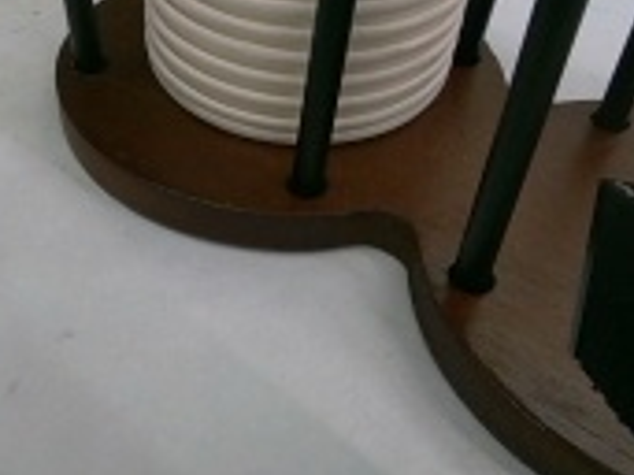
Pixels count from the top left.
In the depth comparison of pixel (491, 269) and pixel (35, 31), the closer one is pixel (491, 269).
From where the picture was taken, pixel (94, 387) is about 139 millimetres away.
The picture puts pixel (98, 61) at a depth of 185 millimetres.
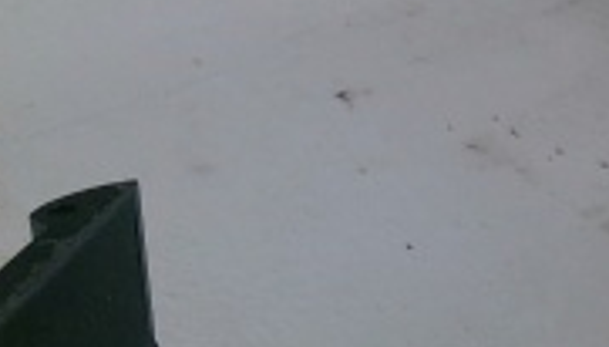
In the depth comparison of pixel (391, 197) and pixel (28, 45), the closer one is pixel (391, 197).
From where the picture was taken, pixel (142, 72) is about 269 millimetres away.
The picture puts pixel (142, 79) at a depth of 265 millimetres.
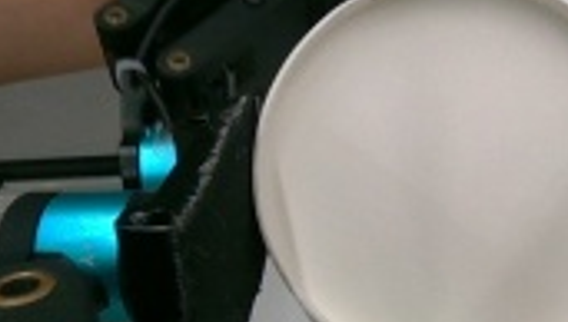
In the depth comparison of pixel (31, 317) and pixel (513, 230), the closer one is pixel (31, 317).
From where the picture was taken, pixel (68, 164) is about 1555 millimetres away.
The picture puts pixel (410, 290) at a depth of 94 millimetres.
